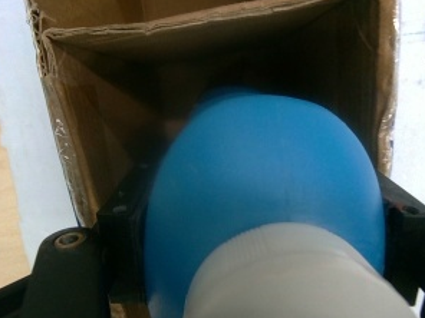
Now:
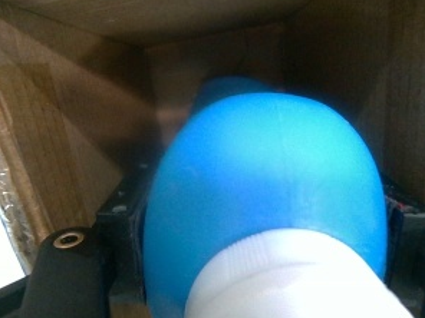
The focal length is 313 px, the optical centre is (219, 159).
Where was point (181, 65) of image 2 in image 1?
[186, 81]
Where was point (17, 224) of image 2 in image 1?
[78, 192]
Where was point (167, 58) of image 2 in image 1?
[174, 74]
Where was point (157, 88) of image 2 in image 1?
[164, 100]
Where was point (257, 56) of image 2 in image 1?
[251, 74]
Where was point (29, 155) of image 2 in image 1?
[86, 147]
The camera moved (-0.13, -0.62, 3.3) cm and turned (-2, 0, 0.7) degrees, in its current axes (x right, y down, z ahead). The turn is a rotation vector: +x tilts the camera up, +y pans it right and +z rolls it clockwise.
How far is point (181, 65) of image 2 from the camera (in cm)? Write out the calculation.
Same point in image 1: (186, 81)
Lens distortion: small
Corrected for the turn = (186, 81) rotated by (2, 0, -0.7) degrees = (185, 70)
Disparity in y = 70 - 65 = 5 px, too small to triangulate
Depth: about 21.3 cm
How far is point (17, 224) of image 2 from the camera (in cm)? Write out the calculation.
Same point in image 1: (78, 192)
Lens distortion: small
Corrected for the turn = (78, 192) rotated by (2, 0, -0.7) degrees = (79, 183)
Disparity in x = 79 - 17 = 62 px
Pixels from centre = 79 - 219 = -140 px
Depth = (focal length * move right - pixels from centre * move ahead) / disparity = (313 * (-0.13) - (-140) * 3.3) / 62 = (-40.69 - (-462)) / 62 = 421.31 / 62 = 6.8 cm
